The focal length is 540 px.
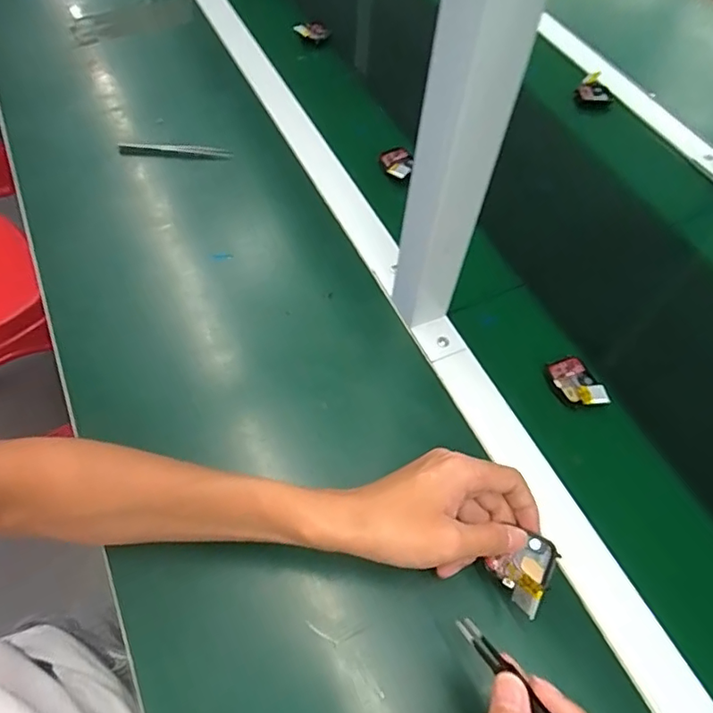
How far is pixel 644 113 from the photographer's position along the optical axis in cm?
70.8

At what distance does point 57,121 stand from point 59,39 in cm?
14.7

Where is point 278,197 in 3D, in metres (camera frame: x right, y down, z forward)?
(-0.086, -0.176, 0.594)

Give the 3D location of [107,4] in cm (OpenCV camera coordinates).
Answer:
(-36.4, -51.4, 78.5)

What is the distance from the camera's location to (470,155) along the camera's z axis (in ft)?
1.156

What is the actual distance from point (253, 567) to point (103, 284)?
0.315m

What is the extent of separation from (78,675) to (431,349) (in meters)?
0.415

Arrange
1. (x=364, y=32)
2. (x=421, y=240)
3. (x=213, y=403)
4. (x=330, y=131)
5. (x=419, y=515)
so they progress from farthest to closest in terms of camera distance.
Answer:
(x=364, y=32), (x=330, y=131), (x=213, y=403), (x=421, y=240), (x=419, y=515)

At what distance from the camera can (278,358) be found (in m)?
0.482

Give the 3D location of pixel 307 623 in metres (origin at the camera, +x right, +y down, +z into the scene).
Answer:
(-0.034, 0.184, 0.373)

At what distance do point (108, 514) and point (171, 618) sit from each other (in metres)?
0.083

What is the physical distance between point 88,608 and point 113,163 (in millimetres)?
486

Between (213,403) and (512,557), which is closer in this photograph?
(512,557)

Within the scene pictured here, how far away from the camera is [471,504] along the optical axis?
0.389 metres

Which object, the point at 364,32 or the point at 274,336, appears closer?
the point at 274,336

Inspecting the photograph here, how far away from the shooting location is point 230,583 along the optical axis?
376 mm

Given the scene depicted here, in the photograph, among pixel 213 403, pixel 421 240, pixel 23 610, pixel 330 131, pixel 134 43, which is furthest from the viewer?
pixel 330 131

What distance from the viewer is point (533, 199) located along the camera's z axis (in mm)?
645

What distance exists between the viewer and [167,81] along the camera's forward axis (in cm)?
68.5

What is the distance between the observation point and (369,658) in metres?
0.371

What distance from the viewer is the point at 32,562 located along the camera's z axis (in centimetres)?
54.1

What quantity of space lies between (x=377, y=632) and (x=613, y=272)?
1.886 ft

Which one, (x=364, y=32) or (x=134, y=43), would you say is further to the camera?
(x=364, y=32)
